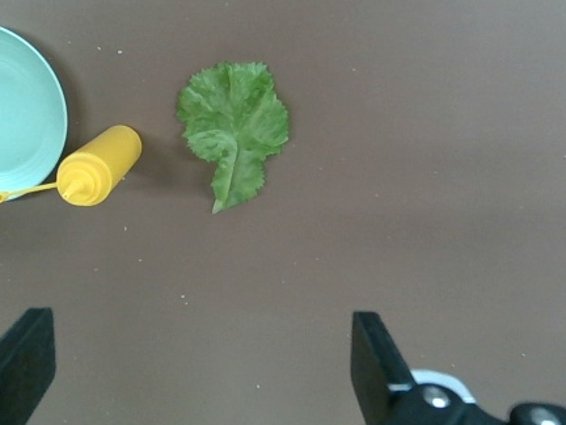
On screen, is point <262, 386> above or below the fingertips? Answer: Below
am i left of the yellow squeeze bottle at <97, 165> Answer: No
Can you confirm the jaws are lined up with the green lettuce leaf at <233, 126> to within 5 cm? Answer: Yes
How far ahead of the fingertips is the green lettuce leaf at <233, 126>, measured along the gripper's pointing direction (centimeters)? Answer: 39.0 cm
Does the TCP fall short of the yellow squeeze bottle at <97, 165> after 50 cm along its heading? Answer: No
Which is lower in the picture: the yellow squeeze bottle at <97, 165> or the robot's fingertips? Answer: The robot's fingertips
